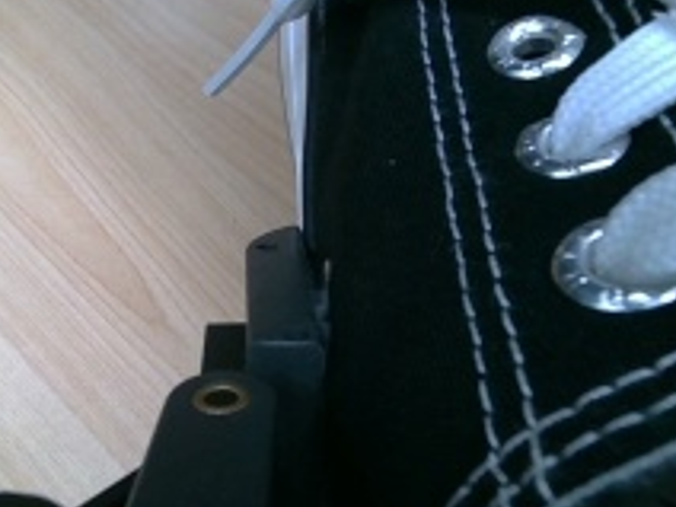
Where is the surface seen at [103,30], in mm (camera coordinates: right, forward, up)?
(-81, 230, 77)

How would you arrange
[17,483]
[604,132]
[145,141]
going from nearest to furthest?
[604,132]
[17,483]
[145,141]

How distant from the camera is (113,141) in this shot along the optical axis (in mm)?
223

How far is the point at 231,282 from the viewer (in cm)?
21.6

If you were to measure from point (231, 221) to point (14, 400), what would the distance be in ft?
0.286

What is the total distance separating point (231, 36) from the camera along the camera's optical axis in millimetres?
232

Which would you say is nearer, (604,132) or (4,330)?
(604,132)

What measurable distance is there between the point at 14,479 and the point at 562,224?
190 millimetres

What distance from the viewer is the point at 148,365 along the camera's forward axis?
0.690ft

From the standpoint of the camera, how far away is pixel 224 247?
0.218m

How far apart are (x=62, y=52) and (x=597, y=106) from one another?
0.202 metres

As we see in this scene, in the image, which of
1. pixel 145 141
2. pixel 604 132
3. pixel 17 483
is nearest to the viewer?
pixel 604 132

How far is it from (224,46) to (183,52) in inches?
0.56

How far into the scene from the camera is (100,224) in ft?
0.714

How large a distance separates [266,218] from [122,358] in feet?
0.206

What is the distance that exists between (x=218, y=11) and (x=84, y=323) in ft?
0.376

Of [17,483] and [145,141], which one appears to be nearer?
[17,483]

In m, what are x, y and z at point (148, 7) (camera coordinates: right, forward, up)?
(-0.066, 0.232, 0.085)

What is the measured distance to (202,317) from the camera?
0.214m

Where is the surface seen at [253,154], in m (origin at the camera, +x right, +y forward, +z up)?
(-0.028, 0.224, 0.032)

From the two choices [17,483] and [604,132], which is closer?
[604,132]

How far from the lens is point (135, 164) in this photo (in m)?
0.222

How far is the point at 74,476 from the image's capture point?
0.665 feet
